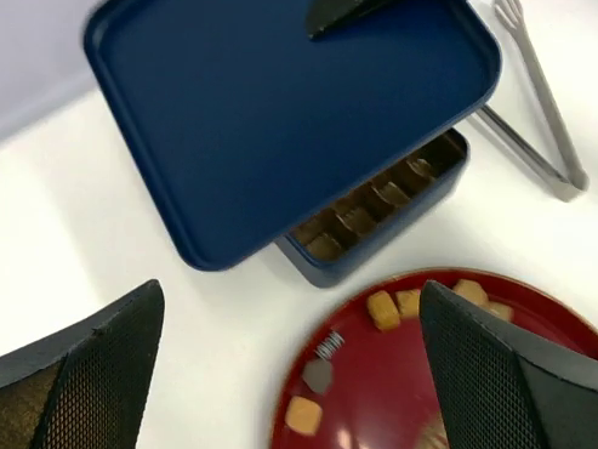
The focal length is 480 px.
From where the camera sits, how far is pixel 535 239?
44.7 cm

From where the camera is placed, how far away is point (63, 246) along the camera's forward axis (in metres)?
0.461

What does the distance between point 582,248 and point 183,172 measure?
0.377 meters

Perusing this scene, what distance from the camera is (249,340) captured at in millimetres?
416

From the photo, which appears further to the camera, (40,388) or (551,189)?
(551,189)

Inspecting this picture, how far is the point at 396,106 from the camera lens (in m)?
0.231

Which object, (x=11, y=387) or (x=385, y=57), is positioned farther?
(x=385, y=57)

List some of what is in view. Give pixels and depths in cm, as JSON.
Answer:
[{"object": "lid", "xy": [277, 103], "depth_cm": 25.7}]

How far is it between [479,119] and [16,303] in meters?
0.498

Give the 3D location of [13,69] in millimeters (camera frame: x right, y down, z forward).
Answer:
(-295, -160, 495)

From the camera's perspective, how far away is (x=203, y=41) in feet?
0.917

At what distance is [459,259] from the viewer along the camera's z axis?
442 mm

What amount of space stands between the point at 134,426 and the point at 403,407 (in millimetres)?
307

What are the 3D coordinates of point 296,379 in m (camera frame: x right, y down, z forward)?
(-0.002, 0.127, 0.386)

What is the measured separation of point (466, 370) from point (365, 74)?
169 mm

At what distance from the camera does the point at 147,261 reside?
45.1 centimetres

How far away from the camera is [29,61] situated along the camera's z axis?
0.499 metres

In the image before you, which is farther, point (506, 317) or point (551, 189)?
point (551, 189)
